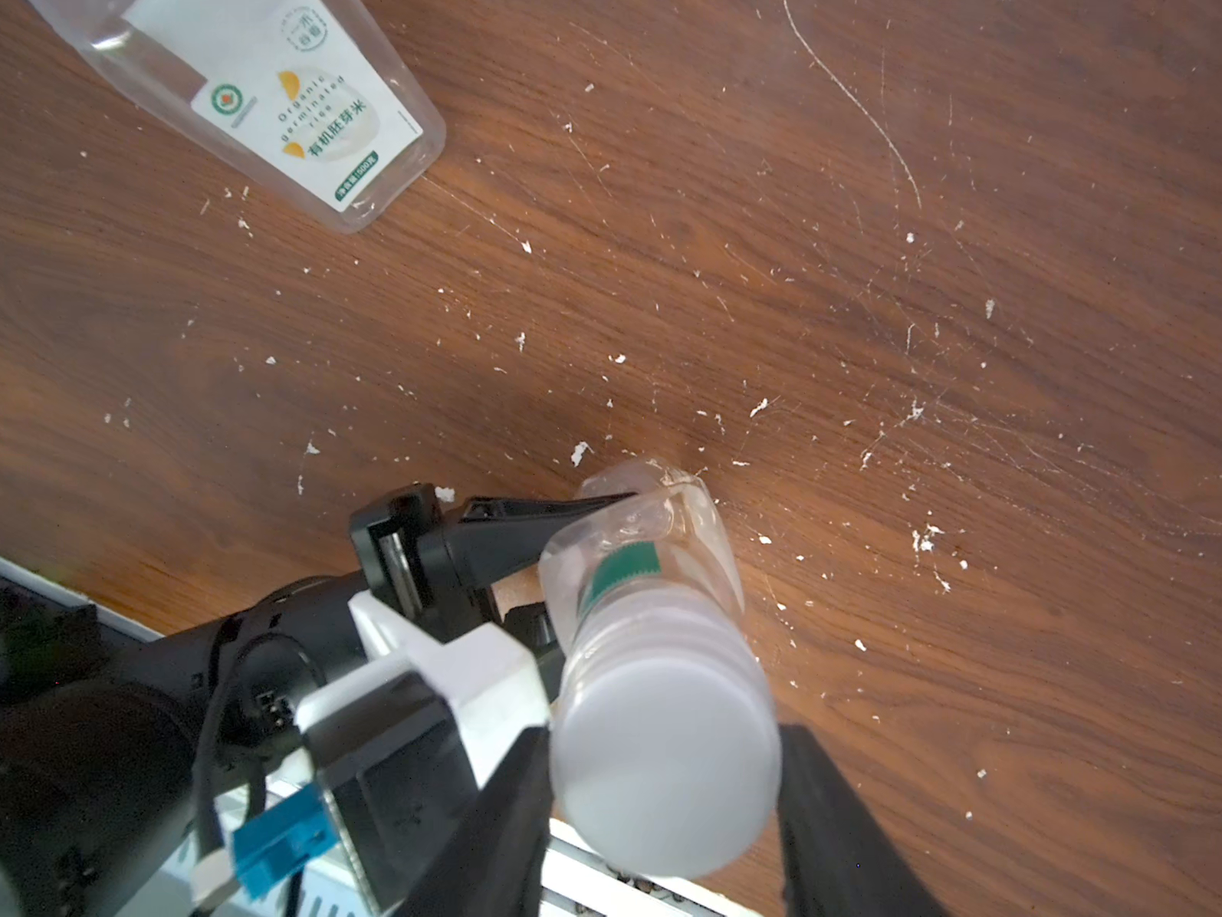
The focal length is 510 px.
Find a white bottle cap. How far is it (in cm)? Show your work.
Position in the image: (665, 736)
Edges: (552, 731), (777, 731)
Size in the image = 777 - 552 = 225 px
Real size ≈ 3.7 cm
Depth = focal length · real size / size in the image = 510 · 3.7 / 225 = 8.4 cm
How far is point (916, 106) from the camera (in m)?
0.298
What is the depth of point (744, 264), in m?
0.298
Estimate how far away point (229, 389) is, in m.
0.299
